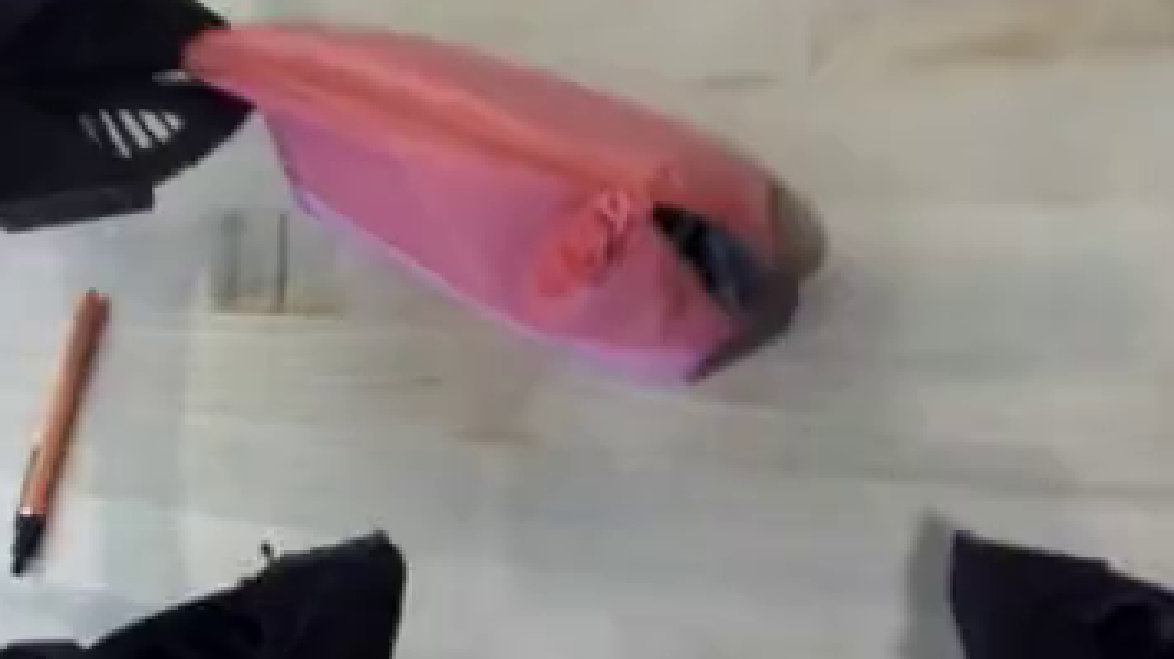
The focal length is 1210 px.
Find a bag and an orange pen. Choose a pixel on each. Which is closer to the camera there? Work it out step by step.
Bag: pixel (502, 196), depth ≈ 36.8 cm
Orange pen: pixel (54, 423), depth ≈ 58.4 cm
Compare the depths: 36.8 < 58.4
Closer to the camera: bag
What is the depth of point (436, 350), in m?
0.481
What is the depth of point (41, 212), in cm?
41.8
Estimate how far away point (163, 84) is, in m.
0.426
